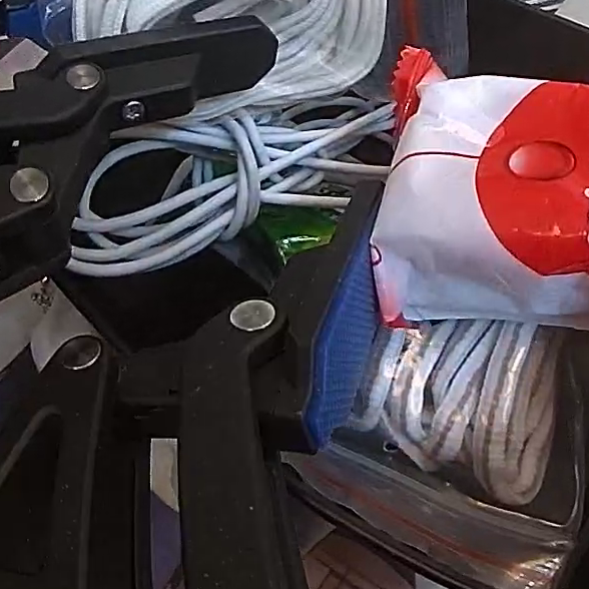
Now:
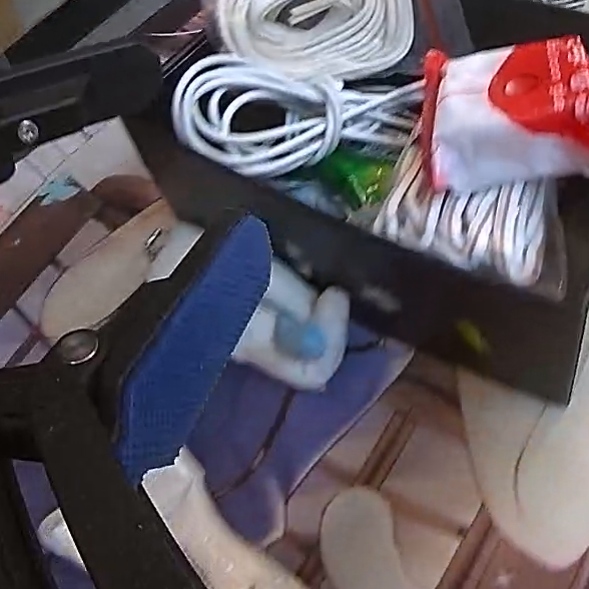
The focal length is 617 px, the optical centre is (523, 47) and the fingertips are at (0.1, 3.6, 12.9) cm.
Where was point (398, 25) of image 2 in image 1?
[361, 24]
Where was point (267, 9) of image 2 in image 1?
[157, 13]
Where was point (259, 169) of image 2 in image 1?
[138, 265]
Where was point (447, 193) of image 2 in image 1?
[405, 339]
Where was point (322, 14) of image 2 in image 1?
[245, 14]
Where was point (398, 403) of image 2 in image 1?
[332, 563]
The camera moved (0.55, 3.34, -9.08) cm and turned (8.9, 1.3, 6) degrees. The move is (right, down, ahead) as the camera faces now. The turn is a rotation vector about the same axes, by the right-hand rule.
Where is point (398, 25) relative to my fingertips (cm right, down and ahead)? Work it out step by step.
In image 1: (361, 24)
Lens distortion: small
Without the rotation = (361, 24) rotated by (-8.9, -1.3, -6) degrees = (348, 138)
Disparity in y = 138 − 25 = 113 px
Pixels from centre = 138 − 47 = 91 px
Depth = (focal length × move down − pixels from centre × move ahead) ÷ disparity = (617 × 3.34 − 91 × (-9.08)) ÷ 113 = (2060.78 − (-826.28)) ÷ 113 = 2887.06 ÷ 113 = 25.5 cm
Right of the camera = (x − centre x) × depth ÷ focal length = (398 − 523) × 25.5 ÷ 617 = -5.2 cm
Down from the camera = (y − centre y) × depth ÷ focal length = (25 − 47) × 25.5 ÷ 617 = -0.9 cm
From the fingertips = (right, down, depth) − fingertips = (-5.2, -0.9, 25.5) − (0.1, 3.6, 12.9) = (-5.3, -4.5, 12.6) cm
Is that point where the fingertips would close? no
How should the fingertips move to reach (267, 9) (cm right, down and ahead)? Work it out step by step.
In image 1: (157, 13)
Lens distortion: large, but it has little effect on this depth
Without the rotation = (157, 13) rotated by (-8.9, -1.3, -6) degrees = (138, 149)
Disparity in y = 149 − 9 = 140 px
Pixels from centre = 149 − 47 = 102 px
Depth = (focal length × move down − pixels from centre × move ahead) ÷ disparity = (617 × 3.34 − 102 × (-9.08)) ÷ 140 = (2060.78 − (-926.16)) ÷ 140 = 2986.94 ÷ 140 = 21.3 cm
Right of the camera ≈ -9.5 cm
Down from the camera ≈ -1.4 cm
From the fingertips = (right, down, depth) − fingertips = (-9.5, -1.4, 21.3) − (0.1, 3.6, 12.9) = (-9.6, -5.0, 8.4) cm
Is that point where the fingertips would close? no
